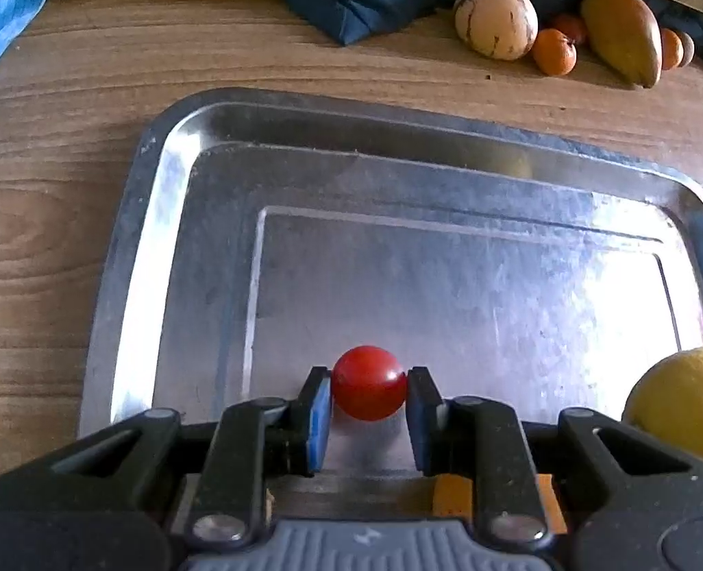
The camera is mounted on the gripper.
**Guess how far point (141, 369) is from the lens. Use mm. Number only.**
168

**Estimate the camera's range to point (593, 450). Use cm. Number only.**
7.6

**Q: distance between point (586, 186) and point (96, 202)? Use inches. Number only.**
9.4

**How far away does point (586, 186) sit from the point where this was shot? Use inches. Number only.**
9.6

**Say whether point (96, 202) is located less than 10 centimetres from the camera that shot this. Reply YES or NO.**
NO

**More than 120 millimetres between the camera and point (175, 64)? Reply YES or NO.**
YES

